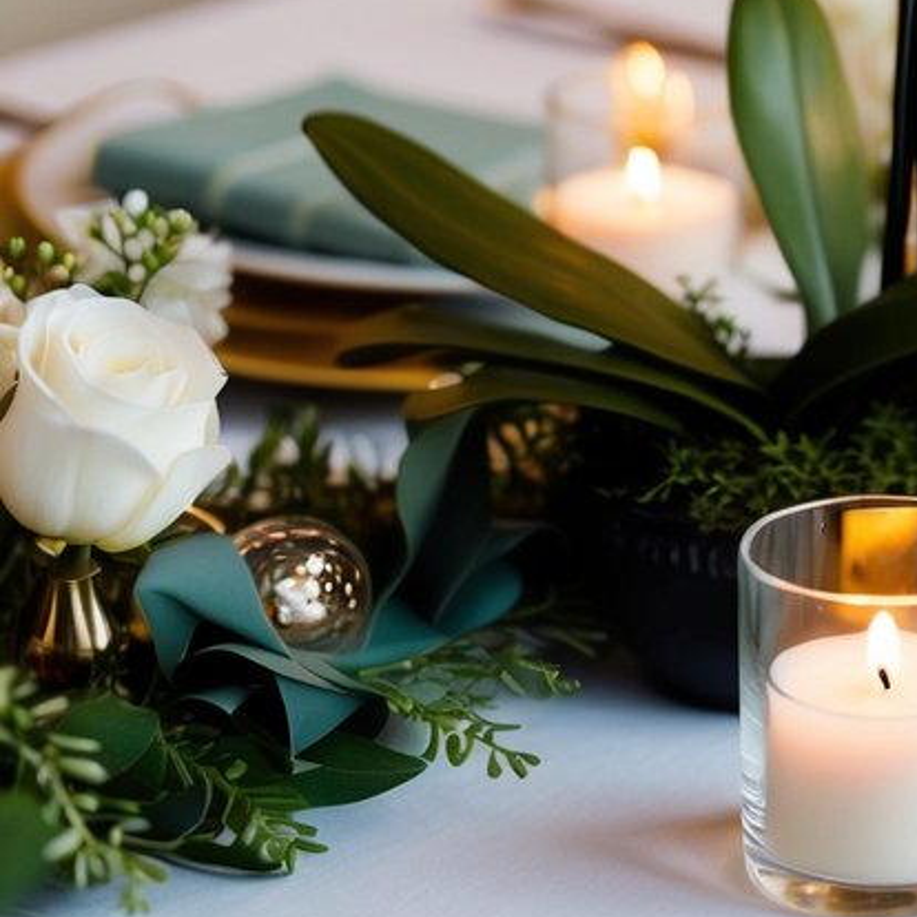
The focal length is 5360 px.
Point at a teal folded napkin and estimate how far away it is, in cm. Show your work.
Location: (295, 178)
Opposite edges: (96, 173), (537, 158)
Span in pixels = √((537 - 96)² + (173 - 158)²) = 441 px
Real span ≈ 13.5 cm
Depth = focal length × real span / span in pixels = 5360 × 13.5 / 441 = 164.1 cm
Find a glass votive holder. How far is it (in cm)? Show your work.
Location: (876, 701)
Opposite edges: (864, 911), (887, 497)
Span in pixels = √((887 - 864)² + (911 - 497)²) = 415 px
Real span ≈ 9.8 cm
Depth = focal length × real span / span in pixels = 5360 × 9.8 / 415 = 126.6 cm
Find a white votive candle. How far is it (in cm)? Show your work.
Location: (878, 758)
Opposite edges: (871, 887), (887, 612)
Span in pixels = √((887 - 871)² + (887 - 612)²) = 275 px
Real span ≈ 6.5 cm
Depth = focal length × real span / span in pixels = 5360 × 6.5 / 275 = 126.7 cm
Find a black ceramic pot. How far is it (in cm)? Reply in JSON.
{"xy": [703, 577], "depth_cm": 134.1}
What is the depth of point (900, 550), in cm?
127.7
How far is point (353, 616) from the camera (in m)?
1.330
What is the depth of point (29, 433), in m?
1.248
